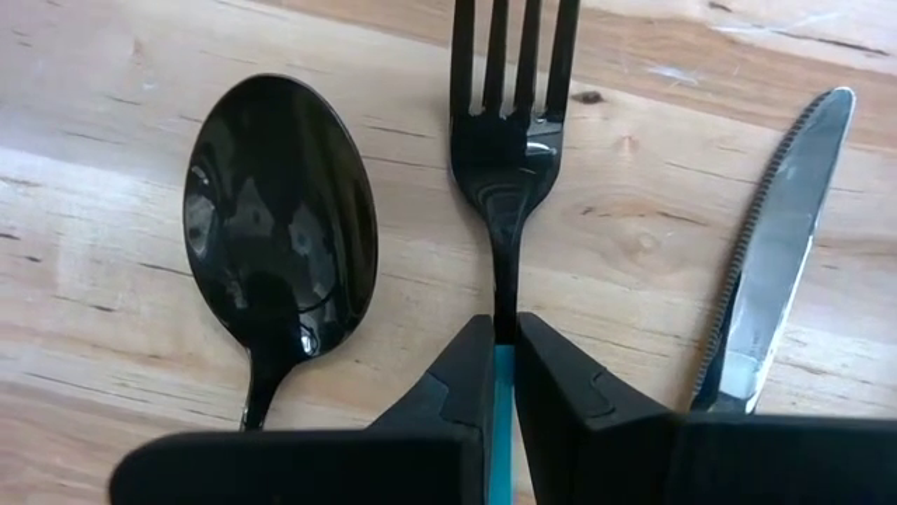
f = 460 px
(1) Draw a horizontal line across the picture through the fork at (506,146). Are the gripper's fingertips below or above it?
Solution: In the picture, the gripper's fingertips are below the fork at (506,146).
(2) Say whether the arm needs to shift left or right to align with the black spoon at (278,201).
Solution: Left, judging by the image.
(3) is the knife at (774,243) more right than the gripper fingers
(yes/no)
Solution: Yes
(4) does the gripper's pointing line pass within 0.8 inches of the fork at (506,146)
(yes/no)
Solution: No
